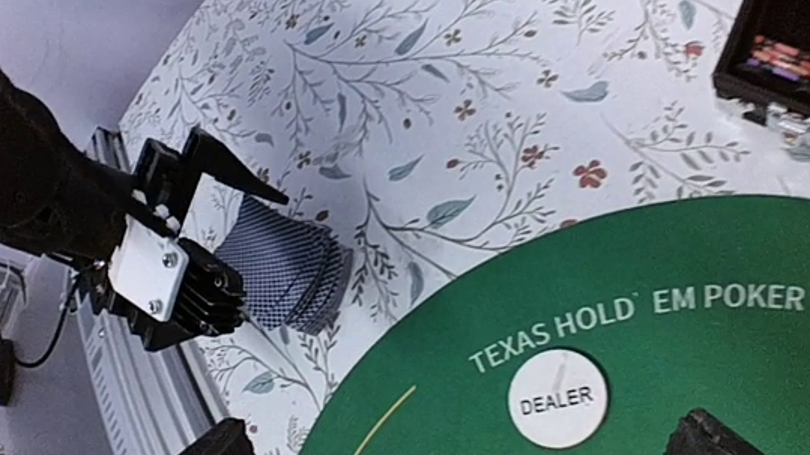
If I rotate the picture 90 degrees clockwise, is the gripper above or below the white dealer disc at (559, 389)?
Above.
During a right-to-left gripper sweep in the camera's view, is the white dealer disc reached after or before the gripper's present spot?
Before.
